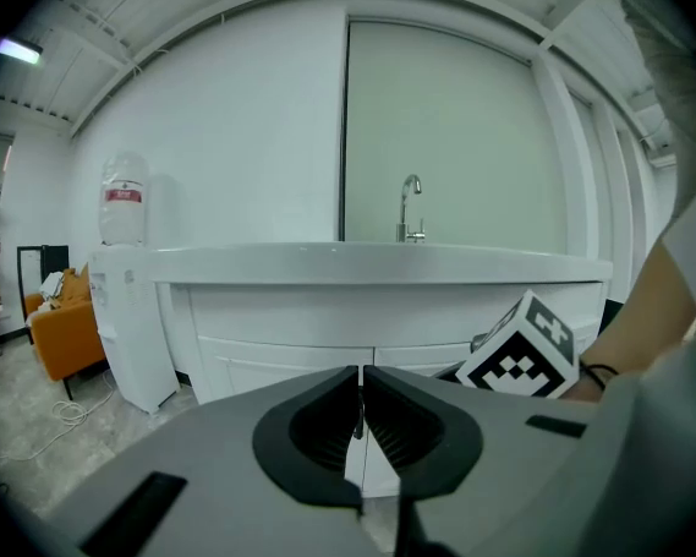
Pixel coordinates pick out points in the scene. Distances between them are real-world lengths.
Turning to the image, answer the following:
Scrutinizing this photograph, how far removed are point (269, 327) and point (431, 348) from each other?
239 millimetres

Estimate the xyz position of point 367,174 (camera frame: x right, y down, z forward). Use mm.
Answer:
(91, -507, 827)

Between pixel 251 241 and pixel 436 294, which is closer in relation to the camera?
pixel 436 294

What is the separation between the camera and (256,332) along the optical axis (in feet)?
0.85

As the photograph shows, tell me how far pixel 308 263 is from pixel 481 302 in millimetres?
251

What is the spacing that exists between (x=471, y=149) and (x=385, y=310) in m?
1.11

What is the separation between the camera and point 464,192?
806 mm

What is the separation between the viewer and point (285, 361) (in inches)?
10.39

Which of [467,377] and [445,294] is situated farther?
[445,294]

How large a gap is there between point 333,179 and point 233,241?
50.4cm

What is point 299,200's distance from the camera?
69.9 centimetres

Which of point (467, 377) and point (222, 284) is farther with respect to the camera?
point (222, 284)

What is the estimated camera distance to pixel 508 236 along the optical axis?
2.685 ft

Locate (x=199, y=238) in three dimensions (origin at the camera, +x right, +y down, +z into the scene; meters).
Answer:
(-0.703, -0.190, 0.746)

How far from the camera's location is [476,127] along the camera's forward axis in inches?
29.48

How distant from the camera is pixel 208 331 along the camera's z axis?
0.857 feet

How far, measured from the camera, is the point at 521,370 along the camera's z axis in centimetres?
8.8

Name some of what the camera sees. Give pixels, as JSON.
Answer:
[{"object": "water dispenser", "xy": [129, 299]}]
